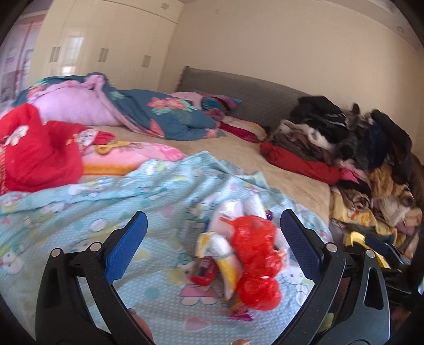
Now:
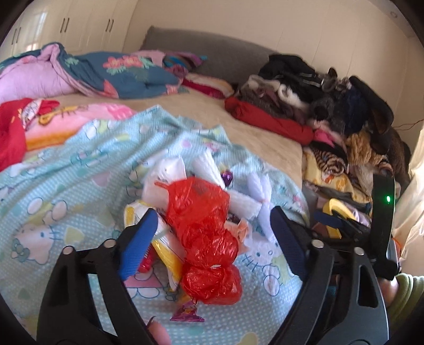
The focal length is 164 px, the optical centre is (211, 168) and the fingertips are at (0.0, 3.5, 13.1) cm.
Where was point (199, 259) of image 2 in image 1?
[255, 271]
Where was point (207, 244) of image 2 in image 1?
[261, 260]
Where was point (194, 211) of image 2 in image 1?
[253, 238]
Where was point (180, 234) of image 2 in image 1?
[242, 254]
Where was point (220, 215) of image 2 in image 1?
[270, 241]
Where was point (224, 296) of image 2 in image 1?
[269, 299]
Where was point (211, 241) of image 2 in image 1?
[264, 258]
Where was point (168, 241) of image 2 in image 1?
[231, 260]
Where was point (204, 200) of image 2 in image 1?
[260, 231]
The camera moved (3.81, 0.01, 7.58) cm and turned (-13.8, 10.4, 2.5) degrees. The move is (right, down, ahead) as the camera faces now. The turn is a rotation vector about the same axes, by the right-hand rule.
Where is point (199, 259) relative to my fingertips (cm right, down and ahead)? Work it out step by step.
Match in image 1: (255, 271)
Lens distortion: too large to triangulate
Depth by eye ≈ 13.5 cm
Right of the camera ≈ -1.1 cm
Down from the camera ≈ 8.5 cm
Offset = (right, down, depth) - fingertips = (-1.1, 8.5, 13.5) - (0.0, 3.5, 13.1) = (-1.1, 5.0, 0.4) cm
Between the fingers? no
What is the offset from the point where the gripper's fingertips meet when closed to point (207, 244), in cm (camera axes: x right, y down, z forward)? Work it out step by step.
Match in image 1: (261, 260)
Lens distortion: too large to triangulate
Depth by eye ≈ 13.8 cm
Right of the camera ≈ -0.4 cm
Down from the camera ≈ 6.9 cm
Offset = (right, down, depth) - fingertips = (-0.4, 6.9, 13.8) - (0.0, 3.5, 13.1) = (-0.4, 3.4, 0.7) cm
Between the fingers? no
